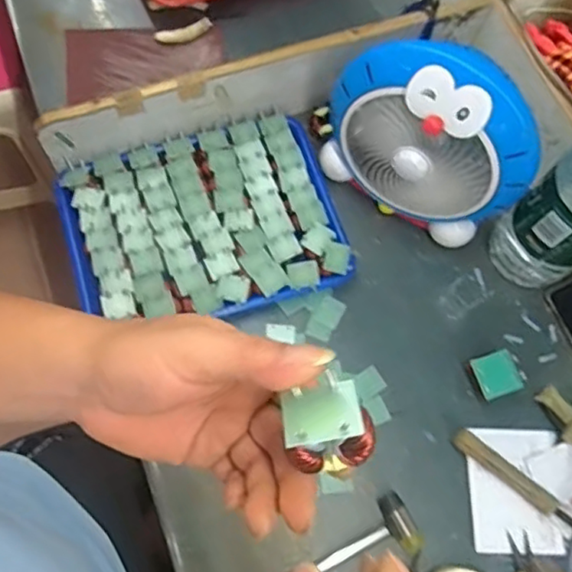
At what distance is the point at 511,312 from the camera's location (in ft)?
2.601

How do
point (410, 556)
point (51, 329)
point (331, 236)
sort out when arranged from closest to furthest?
1. point (51, 329)
2. point (410, 556)
3. point (331, 236)

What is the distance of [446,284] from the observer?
822mm

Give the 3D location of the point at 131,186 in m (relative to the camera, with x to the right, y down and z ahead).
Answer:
(-0.195, -0.126, 0.755)

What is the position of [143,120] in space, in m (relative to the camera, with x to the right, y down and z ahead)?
(-0.176, -0.204, 0.737)

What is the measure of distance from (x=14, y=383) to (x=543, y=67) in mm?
744

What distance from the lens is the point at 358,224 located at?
0.831 metres

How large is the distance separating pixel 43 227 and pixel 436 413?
1177 mm

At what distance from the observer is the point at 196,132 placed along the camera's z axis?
79.7 cm

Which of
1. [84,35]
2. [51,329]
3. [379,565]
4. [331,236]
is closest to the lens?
[379,565]

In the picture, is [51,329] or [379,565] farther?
[51,329]

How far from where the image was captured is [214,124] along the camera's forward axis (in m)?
0.802

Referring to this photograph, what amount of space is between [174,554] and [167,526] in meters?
0.031

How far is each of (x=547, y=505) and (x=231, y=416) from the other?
0.503 m

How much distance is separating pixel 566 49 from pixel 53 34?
2.384 feet

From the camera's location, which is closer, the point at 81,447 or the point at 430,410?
the point at 430,410

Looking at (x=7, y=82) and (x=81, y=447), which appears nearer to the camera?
(x=81, y=447)

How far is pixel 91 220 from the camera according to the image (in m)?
0.735

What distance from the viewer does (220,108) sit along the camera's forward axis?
30.74 inches

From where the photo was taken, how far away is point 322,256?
2.469 feet

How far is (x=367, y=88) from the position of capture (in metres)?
0.665

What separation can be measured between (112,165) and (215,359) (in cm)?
54.8

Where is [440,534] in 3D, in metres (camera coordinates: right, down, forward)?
(0.169, 0.274, 0.697)
